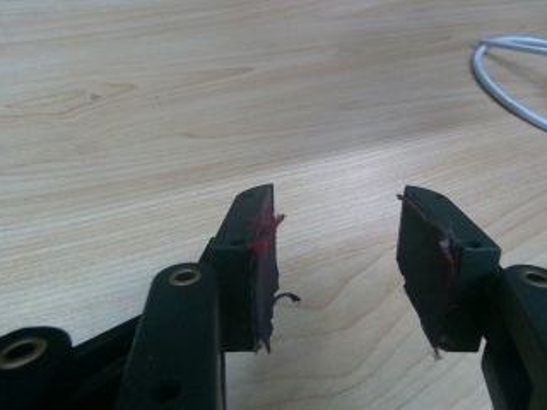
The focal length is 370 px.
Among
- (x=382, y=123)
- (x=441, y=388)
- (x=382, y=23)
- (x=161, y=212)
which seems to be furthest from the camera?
(x=382, y=23)

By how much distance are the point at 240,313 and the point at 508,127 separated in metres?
0.223

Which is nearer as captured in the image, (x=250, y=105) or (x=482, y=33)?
(x=250, y=105)

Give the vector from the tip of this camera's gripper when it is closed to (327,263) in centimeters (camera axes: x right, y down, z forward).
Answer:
(0.3, 1.6, 3.8)

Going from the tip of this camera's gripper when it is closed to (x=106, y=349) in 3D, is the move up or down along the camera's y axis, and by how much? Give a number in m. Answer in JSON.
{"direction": "down", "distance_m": 0.018}

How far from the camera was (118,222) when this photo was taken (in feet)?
0.515

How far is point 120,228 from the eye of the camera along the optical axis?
0.510ft

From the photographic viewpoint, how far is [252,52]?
25.2 cm

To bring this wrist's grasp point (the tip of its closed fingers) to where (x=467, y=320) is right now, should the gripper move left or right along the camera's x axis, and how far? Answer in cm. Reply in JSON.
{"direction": "right", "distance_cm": 2.2}

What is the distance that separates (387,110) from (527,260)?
11.5 cm

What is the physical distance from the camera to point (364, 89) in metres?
0.235

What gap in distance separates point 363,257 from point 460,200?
0.215 ft

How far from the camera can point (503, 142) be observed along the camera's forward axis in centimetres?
21.1

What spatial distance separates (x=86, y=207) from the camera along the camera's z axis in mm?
161

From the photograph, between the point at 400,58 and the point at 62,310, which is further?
the point at 400,58

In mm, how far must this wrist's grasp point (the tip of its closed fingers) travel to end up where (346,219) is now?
55

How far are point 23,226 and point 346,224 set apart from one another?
13.1cm

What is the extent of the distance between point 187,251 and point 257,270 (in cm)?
8.1

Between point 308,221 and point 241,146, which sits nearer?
point 308,221

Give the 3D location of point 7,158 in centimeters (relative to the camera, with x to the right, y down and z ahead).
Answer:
(-11.8, -2.1, 17.5)

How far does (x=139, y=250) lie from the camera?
14.9 centimetres

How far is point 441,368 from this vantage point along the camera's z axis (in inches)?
4.94

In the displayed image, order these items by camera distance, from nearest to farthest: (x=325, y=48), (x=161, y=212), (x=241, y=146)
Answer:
(x=161, y=212) < (x=241, y=146) < (x=325, y=48)

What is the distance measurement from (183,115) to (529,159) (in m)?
0.197

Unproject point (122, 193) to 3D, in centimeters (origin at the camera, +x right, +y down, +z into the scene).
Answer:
(-6.5, -0.5, 16.7)

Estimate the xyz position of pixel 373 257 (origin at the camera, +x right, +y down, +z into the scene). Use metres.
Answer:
(0.042, 0.022, 0.154)

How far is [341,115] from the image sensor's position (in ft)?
0.706
